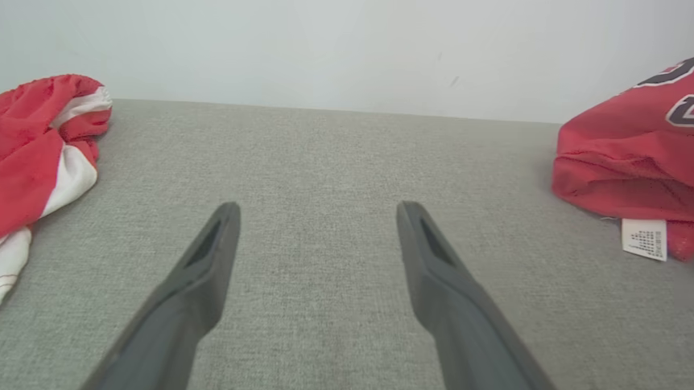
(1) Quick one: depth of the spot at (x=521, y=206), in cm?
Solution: Approximately 29.7 cm
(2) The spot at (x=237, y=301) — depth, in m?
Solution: Approximately 0.200 m
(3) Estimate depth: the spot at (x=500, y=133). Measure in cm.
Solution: Approximately 42.2 cm
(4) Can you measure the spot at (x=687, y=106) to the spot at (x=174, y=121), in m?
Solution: Approximately 0.403 m
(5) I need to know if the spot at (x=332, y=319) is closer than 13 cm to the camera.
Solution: No
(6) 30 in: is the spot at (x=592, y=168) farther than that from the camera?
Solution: No
